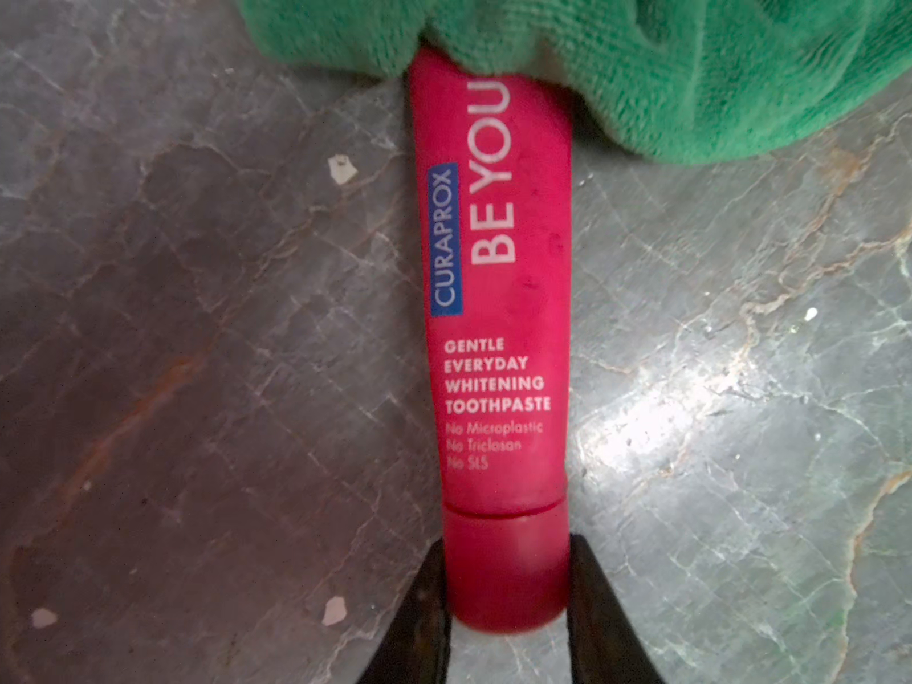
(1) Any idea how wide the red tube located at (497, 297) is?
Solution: Approximately 3.2 centimetres.
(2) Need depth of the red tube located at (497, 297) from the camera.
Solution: I'd say 8.1 centimetres.
